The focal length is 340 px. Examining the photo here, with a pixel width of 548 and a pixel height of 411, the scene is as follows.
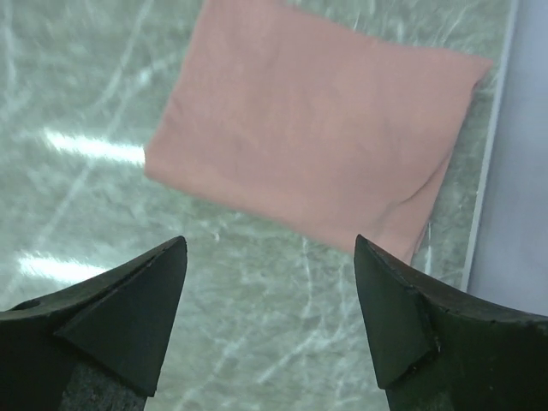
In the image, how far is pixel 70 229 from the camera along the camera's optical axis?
0.352m

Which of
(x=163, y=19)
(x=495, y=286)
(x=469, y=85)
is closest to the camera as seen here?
(x=469, y=85)

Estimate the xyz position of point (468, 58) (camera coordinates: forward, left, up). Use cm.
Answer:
(31.0, -17.5, 13.5)

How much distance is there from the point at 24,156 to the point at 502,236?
500 millimetres

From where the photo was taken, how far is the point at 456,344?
0.061 m

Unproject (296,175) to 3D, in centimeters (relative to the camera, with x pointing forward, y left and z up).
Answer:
(32.3, -1.5, 2.7)

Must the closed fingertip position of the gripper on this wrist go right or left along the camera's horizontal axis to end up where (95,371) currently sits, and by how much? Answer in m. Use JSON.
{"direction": "left", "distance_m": 0.038}

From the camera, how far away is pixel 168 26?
1.157ft

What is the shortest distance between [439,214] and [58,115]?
0.414 metres

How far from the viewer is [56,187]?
1.154ft

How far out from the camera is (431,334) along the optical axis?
7.2 centimetres

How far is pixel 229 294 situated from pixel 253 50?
246mm

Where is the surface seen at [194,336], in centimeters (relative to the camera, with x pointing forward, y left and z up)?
(35.1, 9.0, -13.9)

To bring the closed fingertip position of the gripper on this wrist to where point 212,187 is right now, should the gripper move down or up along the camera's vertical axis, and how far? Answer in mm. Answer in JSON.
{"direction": "up", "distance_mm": 34}

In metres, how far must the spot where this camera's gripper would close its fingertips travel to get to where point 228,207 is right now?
0.189

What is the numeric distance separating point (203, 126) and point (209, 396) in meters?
0.279

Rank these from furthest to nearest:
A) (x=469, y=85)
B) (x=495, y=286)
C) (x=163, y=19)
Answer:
1. (x=163, y=19)
2. (x=495, y=286)
3. (x=469, y=85)

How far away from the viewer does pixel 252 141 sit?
327 mm

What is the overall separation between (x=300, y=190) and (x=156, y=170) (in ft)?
0.460

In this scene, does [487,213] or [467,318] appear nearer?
[467,318]

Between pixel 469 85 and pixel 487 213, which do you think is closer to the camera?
pixel 469 85

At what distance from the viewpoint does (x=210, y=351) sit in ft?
1.150

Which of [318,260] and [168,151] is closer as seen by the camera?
[168,151]

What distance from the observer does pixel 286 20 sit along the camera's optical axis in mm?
329

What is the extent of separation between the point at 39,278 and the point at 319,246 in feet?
0.975

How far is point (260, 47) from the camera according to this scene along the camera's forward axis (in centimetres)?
32.9

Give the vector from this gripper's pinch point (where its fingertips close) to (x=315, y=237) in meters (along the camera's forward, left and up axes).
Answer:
(0.195, -0.041, -0.016)
